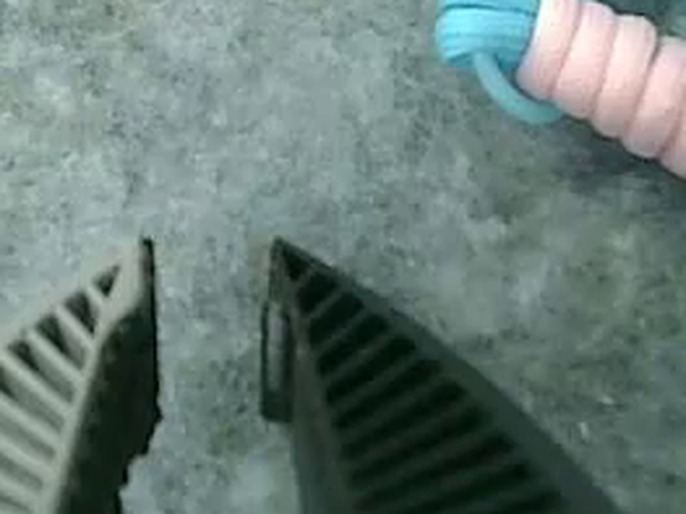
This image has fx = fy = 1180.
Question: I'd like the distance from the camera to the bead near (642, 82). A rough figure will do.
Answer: Around 14 centimeters

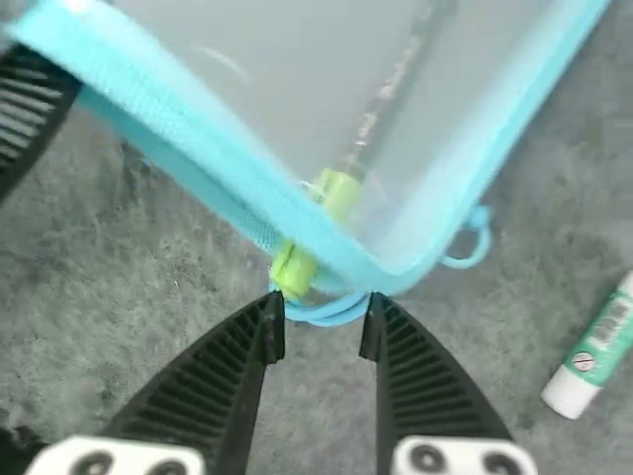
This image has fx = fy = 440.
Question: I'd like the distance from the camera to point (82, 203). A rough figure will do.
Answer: Around 21 centimeters

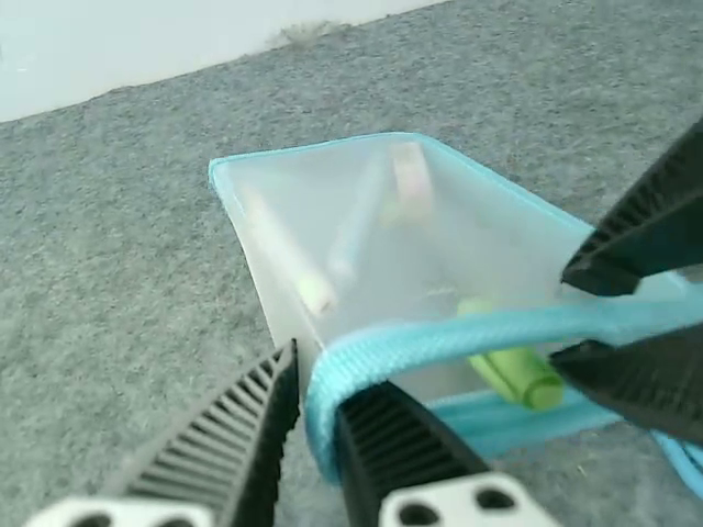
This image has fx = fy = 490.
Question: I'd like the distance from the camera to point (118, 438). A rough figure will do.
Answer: Around 21 centimeters

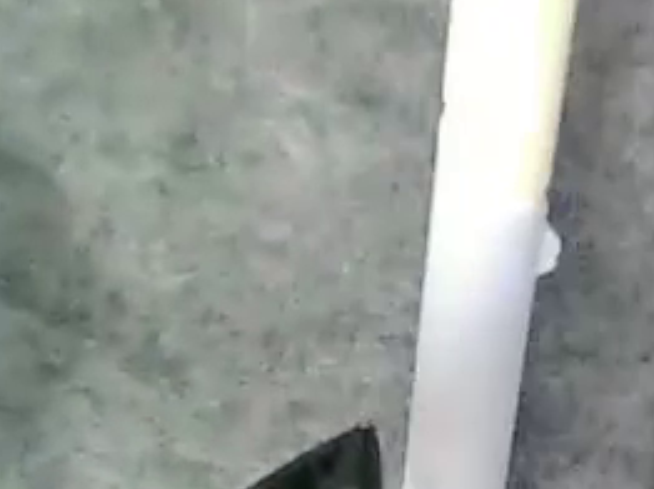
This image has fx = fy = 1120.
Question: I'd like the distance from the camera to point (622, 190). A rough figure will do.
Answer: Around 13 centimeters

